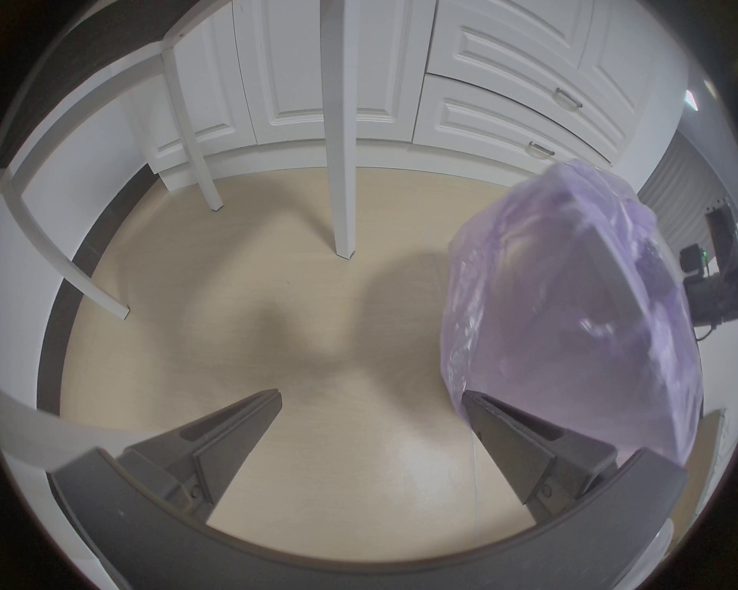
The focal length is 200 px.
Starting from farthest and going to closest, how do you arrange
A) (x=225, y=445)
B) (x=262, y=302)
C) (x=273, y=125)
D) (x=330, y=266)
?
(x=273, y=125), (x=330, y=266), (x=262, y=302), (x=225, y=445)

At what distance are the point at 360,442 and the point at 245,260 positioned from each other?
0.34 m

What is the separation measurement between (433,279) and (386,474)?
0.957 feet

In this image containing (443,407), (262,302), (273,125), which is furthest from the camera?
(273,125)

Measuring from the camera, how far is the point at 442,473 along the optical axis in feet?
0.61

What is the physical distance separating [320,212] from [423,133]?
1.110 feet

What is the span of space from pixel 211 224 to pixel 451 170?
657 mm

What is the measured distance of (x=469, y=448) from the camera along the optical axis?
0.664 ft

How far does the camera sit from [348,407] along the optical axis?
226mm

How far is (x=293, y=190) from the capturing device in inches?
17.03

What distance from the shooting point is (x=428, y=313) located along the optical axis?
0.29m

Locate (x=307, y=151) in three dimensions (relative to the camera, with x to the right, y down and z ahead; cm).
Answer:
(-16.4, -38.6, 44.8)

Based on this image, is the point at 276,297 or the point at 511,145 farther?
the point at 511,145

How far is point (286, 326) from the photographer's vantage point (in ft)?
0.89

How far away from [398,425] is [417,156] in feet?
2.00

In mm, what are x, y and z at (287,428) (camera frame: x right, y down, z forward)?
(-100, 164, 207)

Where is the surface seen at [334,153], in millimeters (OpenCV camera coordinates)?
(-37, -153, 185)

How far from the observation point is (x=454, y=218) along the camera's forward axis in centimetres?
41.6

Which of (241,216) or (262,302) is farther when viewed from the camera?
(241,216)

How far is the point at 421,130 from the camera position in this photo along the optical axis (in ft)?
1.31

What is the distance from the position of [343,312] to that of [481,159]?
1.919 feet

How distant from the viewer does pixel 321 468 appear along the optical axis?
18.7 cm
